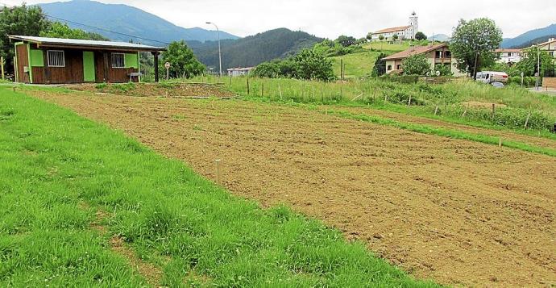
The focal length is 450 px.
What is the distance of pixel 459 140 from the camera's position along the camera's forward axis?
13.4 m

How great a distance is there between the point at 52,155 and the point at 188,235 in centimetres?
381

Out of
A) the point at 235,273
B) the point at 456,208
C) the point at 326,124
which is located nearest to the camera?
the point at 235,273

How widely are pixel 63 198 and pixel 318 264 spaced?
3.07m

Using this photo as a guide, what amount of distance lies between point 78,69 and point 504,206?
26498 mm

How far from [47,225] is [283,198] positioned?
2.81 meters

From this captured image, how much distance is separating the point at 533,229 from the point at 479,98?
26.5m

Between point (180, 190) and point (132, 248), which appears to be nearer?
point (132, 248)

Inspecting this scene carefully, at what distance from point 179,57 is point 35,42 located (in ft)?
95.3

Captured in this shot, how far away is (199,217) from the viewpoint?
4820 mm

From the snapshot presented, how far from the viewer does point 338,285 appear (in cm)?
368

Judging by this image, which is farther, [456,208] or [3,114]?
[3,114]

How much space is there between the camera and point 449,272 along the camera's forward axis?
418 cm

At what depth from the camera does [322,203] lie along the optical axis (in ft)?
19.4

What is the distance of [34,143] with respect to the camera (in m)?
7.68

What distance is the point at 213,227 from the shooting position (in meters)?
4.61

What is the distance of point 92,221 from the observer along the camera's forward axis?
4707mm

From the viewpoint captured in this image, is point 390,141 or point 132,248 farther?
point 390,141

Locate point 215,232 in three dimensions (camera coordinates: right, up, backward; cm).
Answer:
(-62, -88, -449)

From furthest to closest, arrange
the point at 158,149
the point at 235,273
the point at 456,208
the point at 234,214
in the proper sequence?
the point at 158,149 > the point at 456,208 > the point at 234,214 > the point at 235,273

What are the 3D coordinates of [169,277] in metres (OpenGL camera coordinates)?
(-0.88, -1.07, -3.66)

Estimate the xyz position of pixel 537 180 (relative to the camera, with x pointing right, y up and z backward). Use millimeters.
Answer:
(4957, -692, -8648)

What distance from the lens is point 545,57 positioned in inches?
2601
